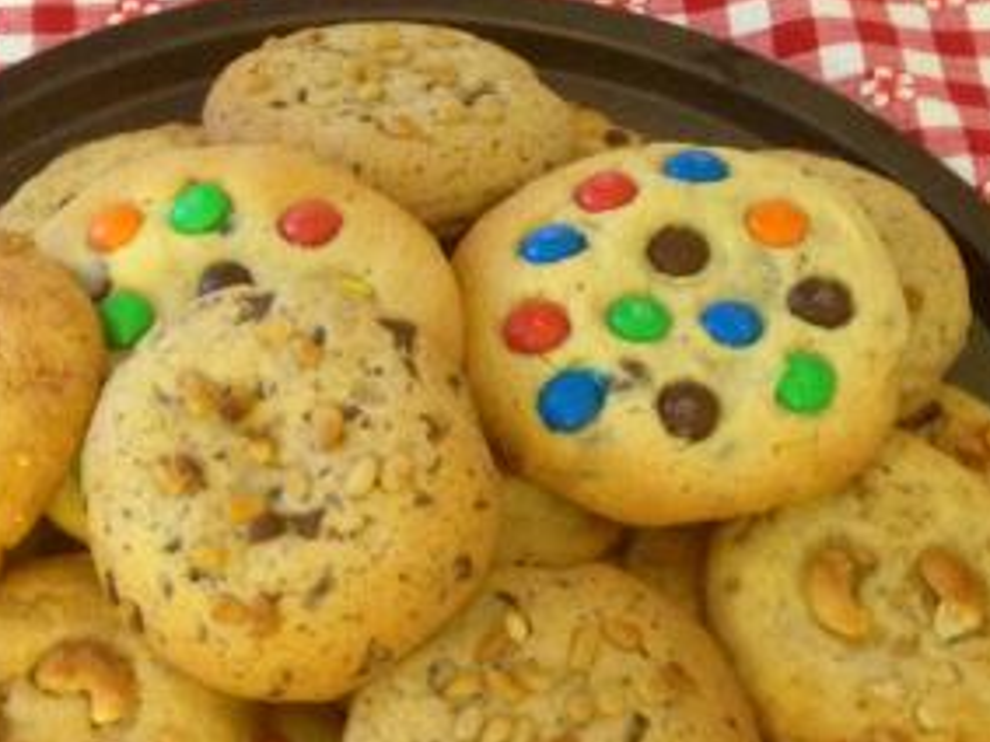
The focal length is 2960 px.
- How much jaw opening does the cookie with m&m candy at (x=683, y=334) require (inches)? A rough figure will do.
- 3 inches
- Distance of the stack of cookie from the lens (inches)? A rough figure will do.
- 22 inches
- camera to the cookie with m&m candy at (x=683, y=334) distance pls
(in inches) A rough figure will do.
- 24 inches
